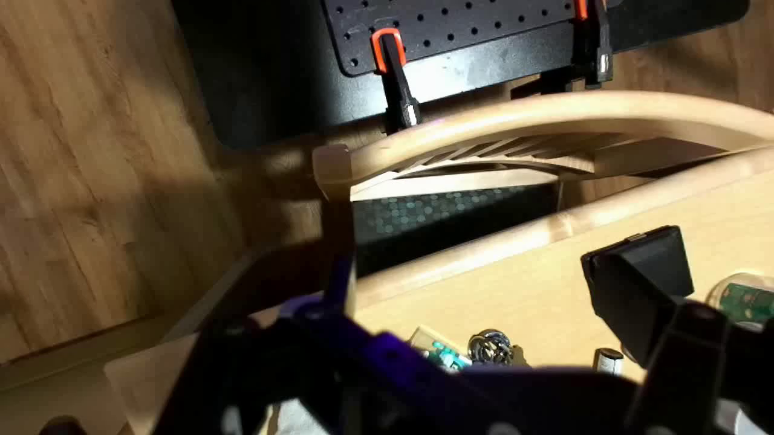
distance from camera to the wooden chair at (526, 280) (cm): 51.8
